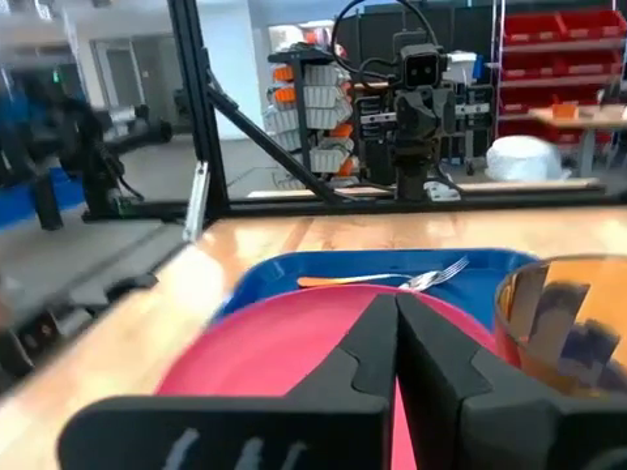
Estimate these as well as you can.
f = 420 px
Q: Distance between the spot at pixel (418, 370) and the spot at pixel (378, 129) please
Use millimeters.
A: ~530 mm
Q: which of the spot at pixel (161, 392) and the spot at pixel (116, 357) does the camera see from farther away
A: The spot at pixel (116, 357)
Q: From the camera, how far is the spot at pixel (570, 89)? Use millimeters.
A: ~3905 mm
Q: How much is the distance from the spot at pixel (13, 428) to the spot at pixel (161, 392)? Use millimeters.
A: ~130 mm
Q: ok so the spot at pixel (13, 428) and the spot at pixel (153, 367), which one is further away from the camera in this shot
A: The spot at pixel (153, 367)
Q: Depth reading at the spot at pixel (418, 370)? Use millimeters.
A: ~77 mm
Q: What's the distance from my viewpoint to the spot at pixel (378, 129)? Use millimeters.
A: ~574 mm
